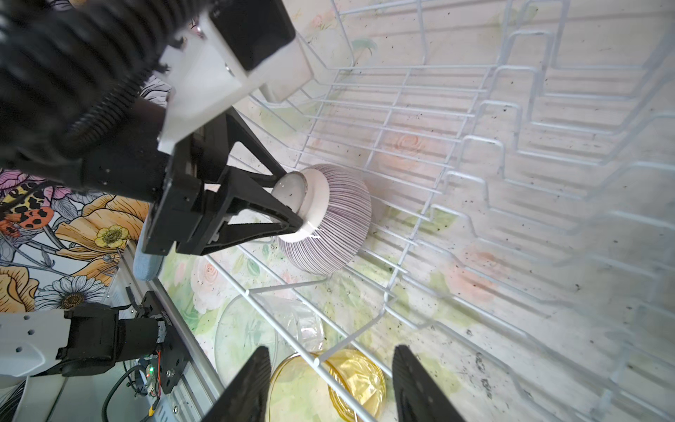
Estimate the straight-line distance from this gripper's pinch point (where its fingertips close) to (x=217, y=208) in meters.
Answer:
0.101

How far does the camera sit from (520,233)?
20.4cm

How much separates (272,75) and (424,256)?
20.1cm

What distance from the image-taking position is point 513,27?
9.83 inches

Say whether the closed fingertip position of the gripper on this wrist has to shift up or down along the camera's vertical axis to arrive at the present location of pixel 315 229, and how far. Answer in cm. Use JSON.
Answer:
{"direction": "up", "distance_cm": 4.5}

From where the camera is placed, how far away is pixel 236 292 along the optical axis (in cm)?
36.7

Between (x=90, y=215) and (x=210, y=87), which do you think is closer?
(x=210, y=87)

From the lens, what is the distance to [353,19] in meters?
0.380

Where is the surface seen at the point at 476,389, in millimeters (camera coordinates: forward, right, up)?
(195, 121, -128)

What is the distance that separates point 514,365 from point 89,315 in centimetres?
52.8

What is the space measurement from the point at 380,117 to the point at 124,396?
0.653 metres

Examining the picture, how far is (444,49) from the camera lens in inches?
11.18

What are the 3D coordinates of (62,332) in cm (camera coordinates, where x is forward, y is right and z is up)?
(31.7, -36.1, -13.7)

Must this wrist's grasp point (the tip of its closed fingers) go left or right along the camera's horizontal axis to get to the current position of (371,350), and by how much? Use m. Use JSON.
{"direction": "right", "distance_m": 0.043}

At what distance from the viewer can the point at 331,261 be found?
0.703ft

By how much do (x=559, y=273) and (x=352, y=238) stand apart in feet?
0.541

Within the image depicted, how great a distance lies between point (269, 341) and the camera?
31.4 centimetres

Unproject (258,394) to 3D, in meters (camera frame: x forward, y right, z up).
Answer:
(0.076, -0.023, -0.051)

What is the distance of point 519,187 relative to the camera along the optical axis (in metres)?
0.213

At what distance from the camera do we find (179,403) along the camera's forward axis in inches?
14.71

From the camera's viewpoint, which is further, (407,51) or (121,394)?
(121,394)

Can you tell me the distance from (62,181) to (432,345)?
0.912 feet

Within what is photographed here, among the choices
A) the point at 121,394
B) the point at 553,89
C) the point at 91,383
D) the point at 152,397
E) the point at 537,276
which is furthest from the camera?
the point at 91,383

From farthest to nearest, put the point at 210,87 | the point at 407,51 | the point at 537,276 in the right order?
the point at 407,51, the point at 537,276, the point at 210,87

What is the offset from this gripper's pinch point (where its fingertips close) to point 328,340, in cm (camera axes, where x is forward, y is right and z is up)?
(17.7, -0.2, -7.5)

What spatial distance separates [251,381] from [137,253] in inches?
22.43

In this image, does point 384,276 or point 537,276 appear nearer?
point 537,276
